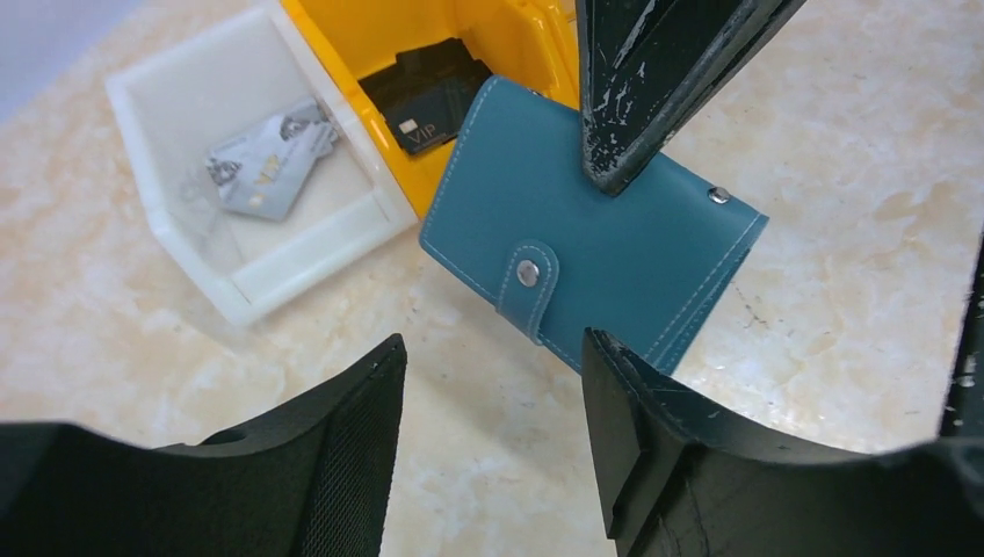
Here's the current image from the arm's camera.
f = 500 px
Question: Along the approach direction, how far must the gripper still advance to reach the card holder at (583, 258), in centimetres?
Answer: The card holder at (583, 258): 3.5cm.

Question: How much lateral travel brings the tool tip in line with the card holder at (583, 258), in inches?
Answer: About 1.1in right, I think.

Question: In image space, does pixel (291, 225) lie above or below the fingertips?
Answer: In the photo, pixel (291, 225) is above the fingertips.

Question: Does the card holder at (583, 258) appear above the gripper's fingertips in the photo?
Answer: Yes.

